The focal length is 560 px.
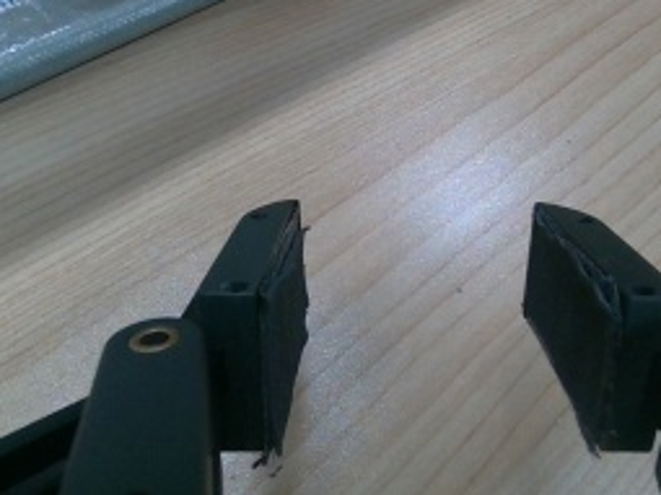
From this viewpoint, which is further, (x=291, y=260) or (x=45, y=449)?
(x=291, y=260)

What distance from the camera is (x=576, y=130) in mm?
168

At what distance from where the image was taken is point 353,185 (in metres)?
0.15

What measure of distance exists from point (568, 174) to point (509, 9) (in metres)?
0.07

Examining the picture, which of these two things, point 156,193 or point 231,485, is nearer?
point 231,485

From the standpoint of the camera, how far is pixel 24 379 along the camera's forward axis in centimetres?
12.6

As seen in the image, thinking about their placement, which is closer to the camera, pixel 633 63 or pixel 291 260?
pixel 291 260

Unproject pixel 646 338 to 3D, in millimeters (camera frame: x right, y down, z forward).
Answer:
(43, 12, 73)

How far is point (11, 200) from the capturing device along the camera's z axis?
0.14 metres

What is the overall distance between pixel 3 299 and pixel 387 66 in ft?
0.40

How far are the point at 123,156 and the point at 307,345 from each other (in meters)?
0.07

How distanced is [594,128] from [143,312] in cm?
14.0

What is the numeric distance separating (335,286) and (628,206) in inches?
3.53

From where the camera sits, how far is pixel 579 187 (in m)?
0.16

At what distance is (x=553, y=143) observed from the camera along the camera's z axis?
0.541 ft

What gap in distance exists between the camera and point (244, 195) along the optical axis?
5.89 inches

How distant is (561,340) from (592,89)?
117 mm

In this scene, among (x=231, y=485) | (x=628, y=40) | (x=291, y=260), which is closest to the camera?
(x=291, y=260)

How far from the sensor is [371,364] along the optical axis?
0.13 m

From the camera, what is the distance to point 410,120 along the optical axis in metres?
0.17

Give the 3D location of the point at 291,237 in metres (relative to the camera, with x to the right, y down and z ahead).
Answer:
(-0.006, -0.002, 0.098)

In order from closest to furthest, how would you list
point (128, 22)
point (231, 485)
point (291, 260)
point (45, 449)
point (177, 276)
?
point (45, 449)
point (291, 260)
point (231, 485)
point (177, 276)
point (128, 22)

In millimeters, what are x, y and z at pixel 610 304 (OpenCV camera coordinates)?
(39, 8, 75)
